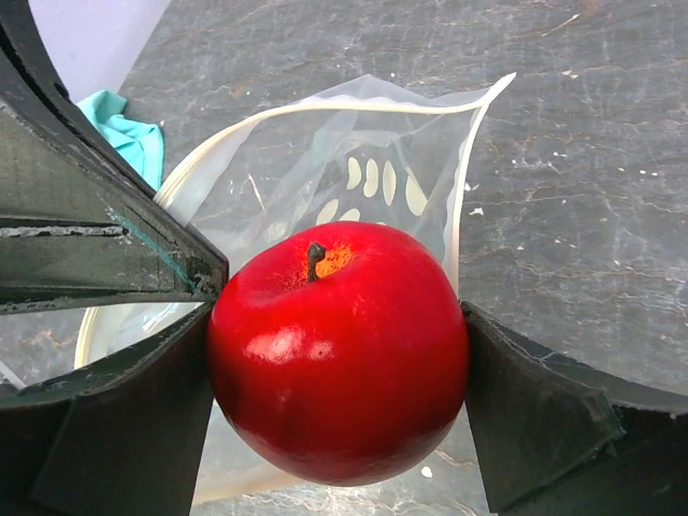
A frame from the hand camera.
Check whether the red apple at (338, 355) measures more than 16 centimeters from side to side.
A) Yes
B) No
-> B
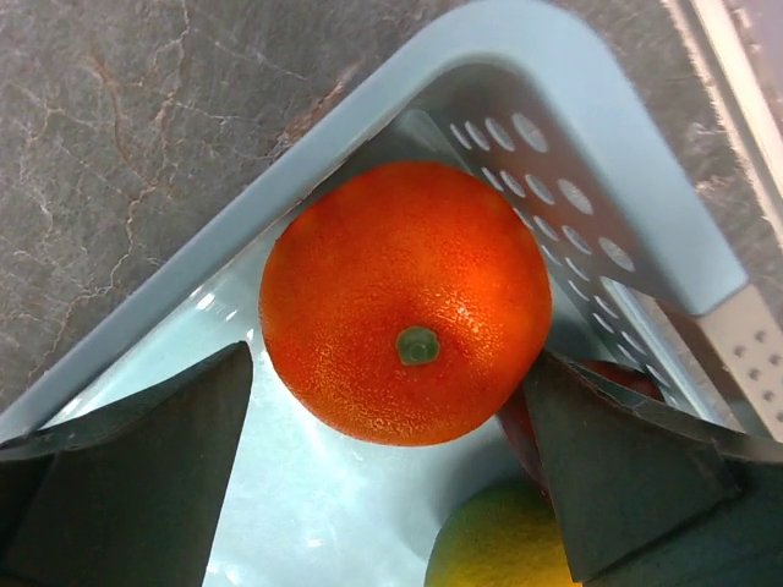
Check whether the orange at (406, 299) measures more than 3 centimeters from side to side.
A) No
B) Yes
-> B
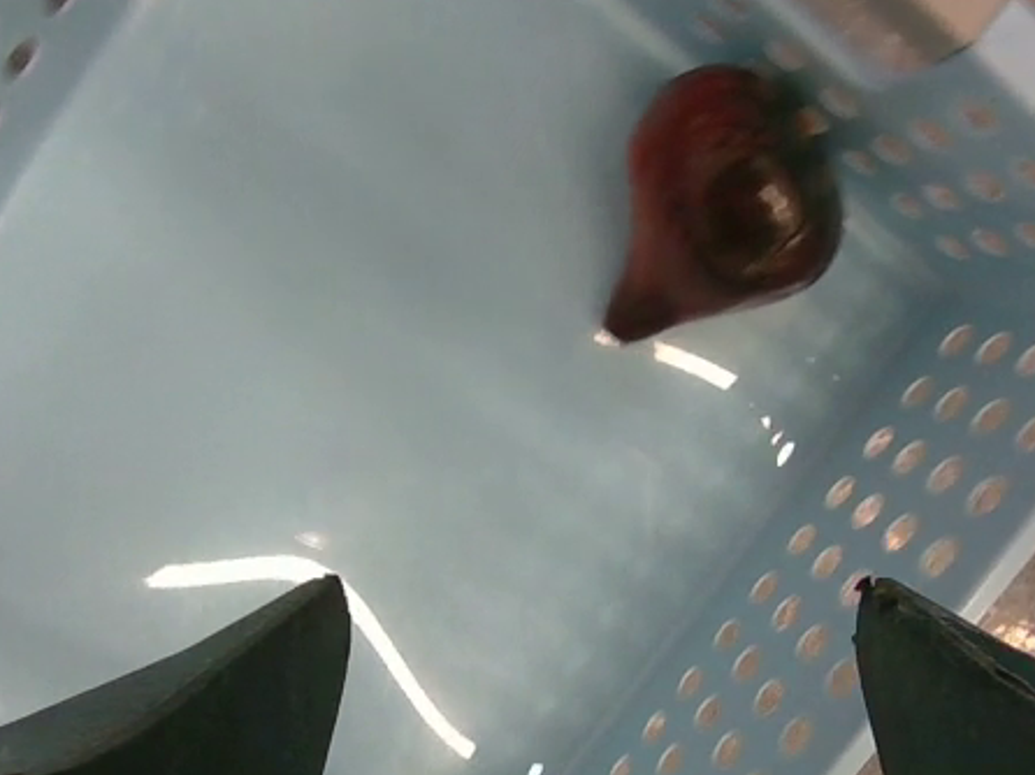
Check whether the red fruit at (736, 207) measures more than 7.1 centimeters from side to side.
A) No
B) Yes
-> A
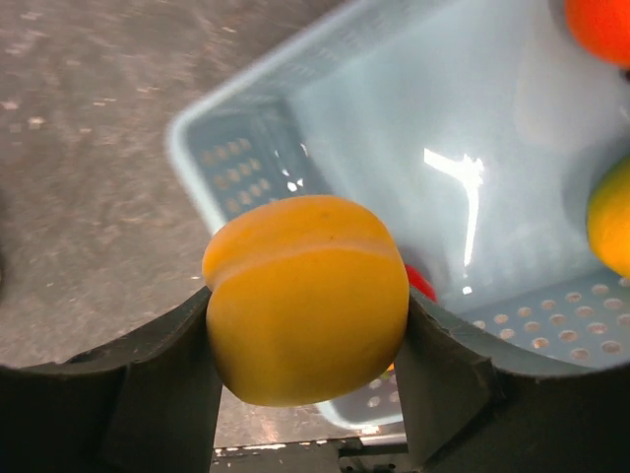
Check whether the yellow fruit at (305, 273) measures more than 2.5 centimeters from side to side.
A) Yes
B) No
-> A
